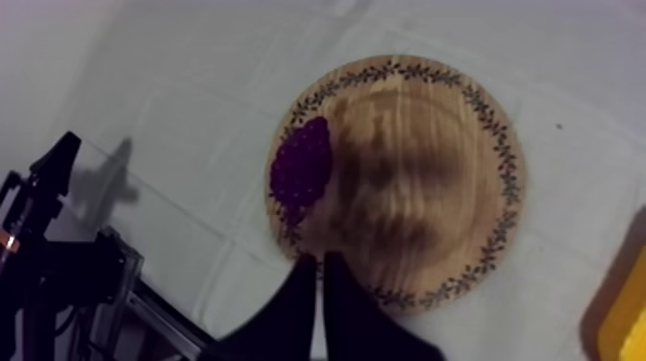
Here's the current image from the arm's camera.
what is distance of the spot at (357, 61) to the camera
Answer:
453 mm.
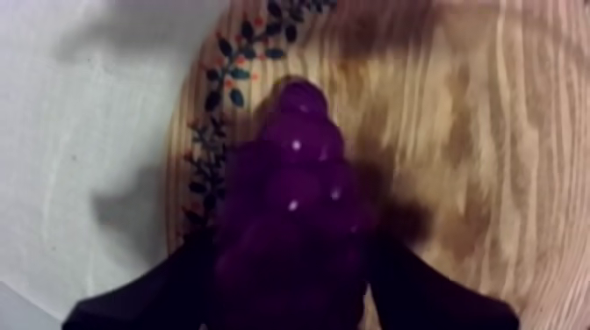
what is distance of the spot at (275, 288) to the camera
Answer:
95 mm.
